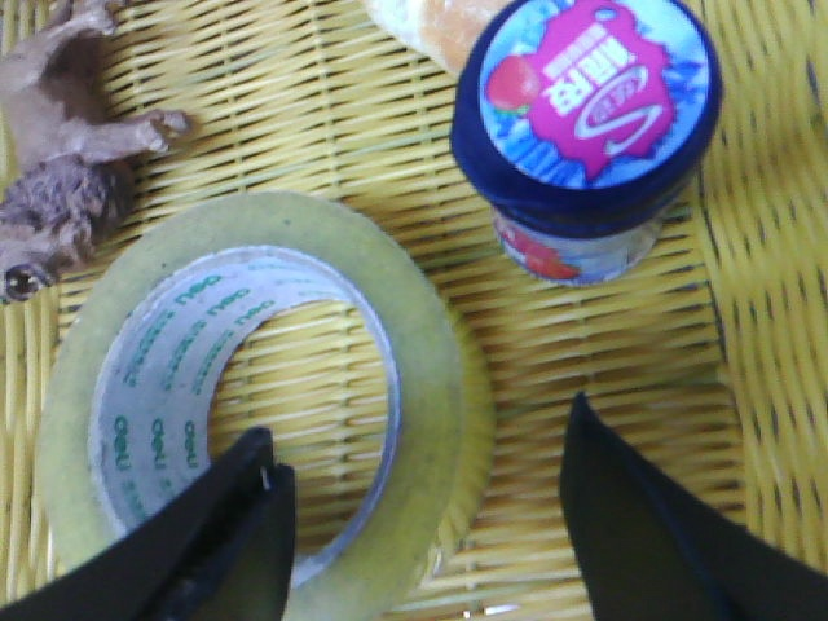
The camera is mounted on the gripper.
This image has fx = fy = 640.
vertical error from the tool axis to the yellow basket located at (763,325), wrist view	up 6 millimetres
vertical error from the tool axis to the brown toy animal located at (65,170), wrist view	up 36 millimetres
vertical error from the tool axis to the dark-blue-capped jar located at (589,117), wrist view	up 60 millimetres
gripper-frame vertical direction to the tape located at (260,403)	down
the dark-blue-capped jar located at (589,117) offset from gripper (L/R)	right 30 millimetres
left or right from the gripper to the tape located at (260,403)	left
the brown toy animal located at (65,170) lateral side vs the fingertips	left
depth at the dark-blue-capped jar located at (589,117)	117 millimetres
